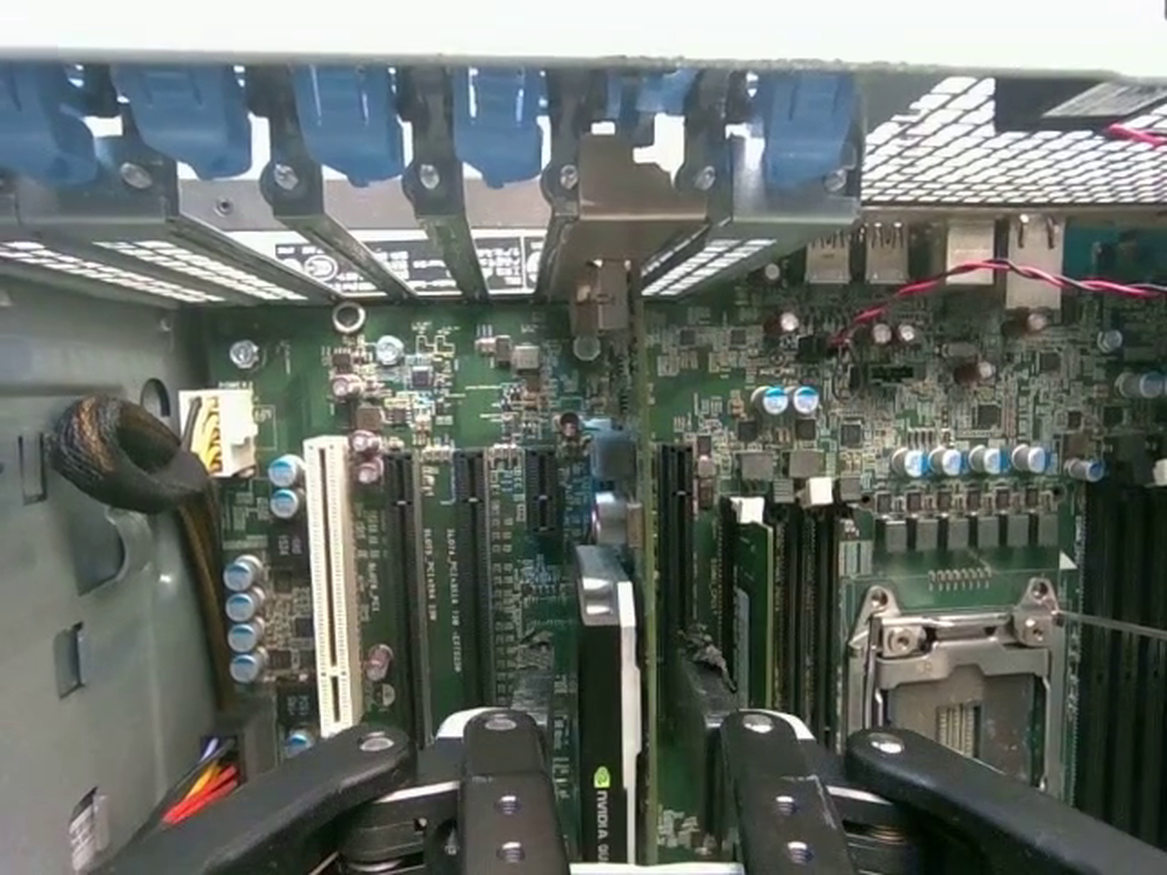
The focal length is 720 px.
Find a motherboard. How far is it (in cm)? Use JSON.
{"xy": [772, 500], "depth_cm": 20.7}
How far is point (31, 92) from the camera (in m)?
0.086
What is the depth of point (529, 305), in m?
0.215
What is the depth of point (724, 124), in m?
0.108
